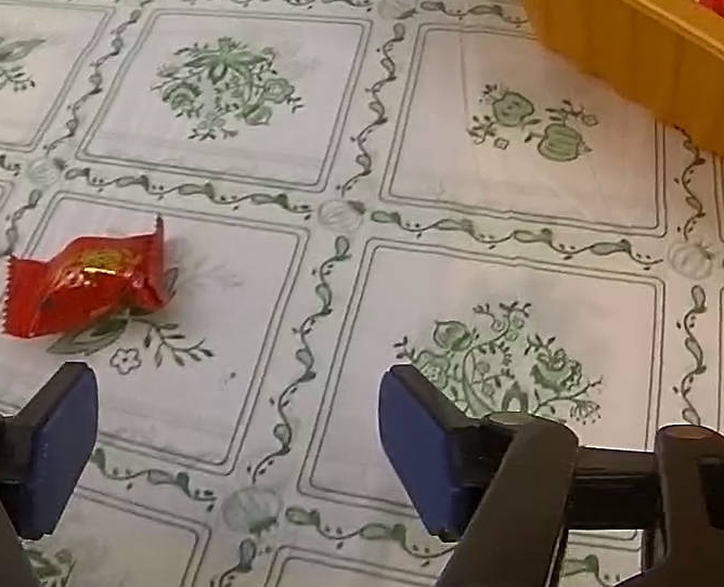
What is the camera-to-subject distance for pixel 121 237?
9.10 inches

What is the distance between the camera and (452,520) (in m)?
0.101

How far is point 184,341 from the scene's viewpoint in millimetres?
212

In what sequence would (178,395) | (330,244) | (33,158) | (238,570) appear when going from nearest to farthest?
(238,570) → (178,395) → (330,244) → (33,158)

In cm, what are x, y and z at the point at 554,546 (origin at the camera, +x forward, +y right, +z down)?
(7.4, 1.9, 2.4)

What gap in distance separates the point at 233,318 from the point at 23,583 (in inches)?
6.05

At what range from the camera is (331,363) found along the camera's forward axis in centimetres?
20.6

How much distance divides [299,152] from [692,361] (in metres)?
0.129

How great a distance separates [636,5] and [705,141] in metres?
0.066

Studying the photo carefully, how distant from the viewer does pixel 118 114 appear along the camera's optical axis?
0.257 meters

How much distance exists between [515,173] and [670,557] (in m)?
0.174

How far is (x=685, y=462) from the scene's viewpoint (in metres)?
0.087

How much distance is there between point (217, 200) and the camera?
236 mm

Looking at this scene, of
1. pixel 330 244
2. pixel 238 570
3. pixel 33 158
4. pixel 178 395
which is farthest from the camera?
pixel 33 158

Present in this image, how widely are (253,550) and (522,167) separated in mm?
130

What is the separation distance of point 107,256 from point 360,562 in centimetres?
10.1

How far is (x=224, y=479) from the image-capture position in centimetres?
19.2

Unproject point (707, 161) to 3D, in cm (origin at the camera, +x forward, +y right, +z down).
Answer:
(22.8, 10.6, -3.6)

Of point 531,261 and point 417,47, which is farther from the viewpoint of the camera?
point 417,47

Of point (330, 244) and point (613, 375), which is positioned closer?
point (613, 375)

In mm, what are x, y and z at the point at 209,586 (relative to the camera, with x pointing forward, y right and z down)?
(178, -33, 69)

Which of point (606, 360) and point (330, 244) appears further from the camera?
point (330, 244)

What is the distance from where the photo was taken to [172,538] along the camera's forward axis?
18.5cm
